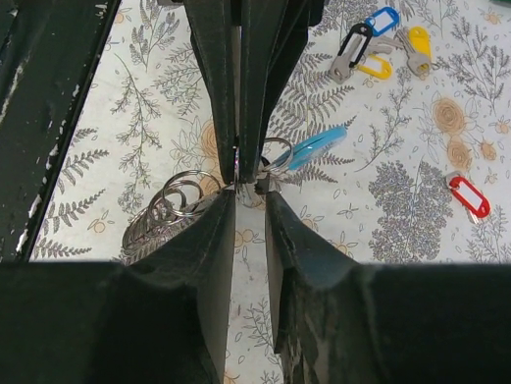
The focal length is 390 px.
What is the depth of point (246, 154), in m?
0.139
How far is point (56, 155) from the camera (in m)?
0.281
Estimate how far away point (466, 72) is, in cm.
41.3
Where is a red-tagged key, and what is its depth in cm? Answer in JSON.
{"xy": [460, 187], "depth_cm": 36.6}
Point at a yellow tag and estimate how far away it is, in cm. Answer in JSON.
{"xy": [419, 37], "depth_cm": 40.5}
